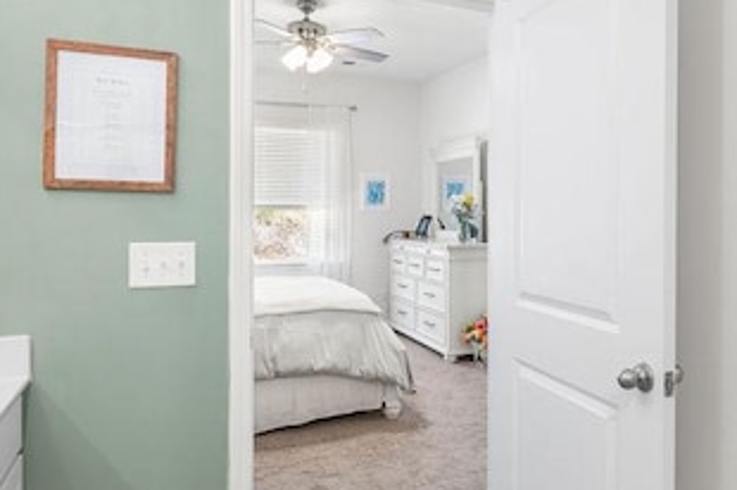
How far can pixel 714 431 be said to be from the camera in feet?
4.79

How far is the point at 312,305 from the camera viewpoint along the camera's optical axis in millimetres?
3963

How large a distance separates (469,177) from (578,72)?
4.26 m

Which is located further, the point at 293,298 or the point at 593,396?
the point at 293,298

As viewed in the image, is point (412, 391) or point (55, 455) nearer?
point (55, 455)

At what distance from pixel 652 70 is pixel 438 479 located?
2318mm

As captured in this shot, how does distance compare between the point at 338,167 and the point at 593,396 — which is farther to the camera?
the point at 338,167

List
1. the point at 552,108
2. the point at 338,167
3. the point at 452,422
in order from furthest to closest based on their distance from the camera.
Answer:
the point at 338,167 > the point at 452,422 > the point at 552,108

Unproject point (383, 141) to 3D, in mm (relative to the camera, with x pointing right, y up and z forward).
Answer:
(196, 1066, 6714)

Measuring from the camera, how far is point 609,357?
4.96 feet

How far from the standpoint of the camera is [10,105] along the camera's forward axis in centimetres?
175

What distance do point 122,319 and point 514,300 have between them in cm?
112

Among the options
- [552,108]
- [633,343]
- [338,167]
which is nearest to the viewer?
[633,343]

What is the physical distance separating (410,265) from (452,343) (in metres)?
1.03

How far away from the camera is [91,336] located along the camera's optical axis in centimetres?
183

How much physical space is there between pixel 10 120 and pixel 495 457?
5.65 ft

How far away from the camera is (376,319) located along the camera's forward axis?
413 cm

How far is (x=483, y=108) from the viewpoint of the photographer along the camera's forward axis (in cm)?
560

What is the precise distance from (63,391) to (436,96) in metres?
5.22

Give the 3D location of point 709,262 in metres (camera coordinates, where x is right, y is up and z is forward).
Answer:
(0.81, -0.04, 1.47)

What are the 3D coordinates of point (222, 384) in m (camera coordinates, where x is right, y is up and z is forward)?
(-0.40, -0.39, 1.93)

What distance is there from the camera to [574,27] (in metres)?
1.65

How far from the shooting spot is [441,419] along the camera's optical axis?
157 inches
